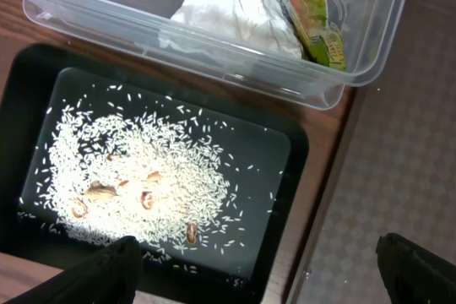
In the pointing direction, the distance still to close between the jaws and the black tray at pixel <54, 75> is 20.8 cm.
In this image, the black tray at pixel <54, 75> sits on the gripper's left.
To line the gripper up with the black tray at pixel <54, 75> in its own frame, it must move 2.2 cm up.
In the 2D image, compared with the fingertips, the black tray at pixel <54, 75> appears higher.
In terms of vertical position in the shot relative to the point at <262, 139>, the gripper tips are further down.
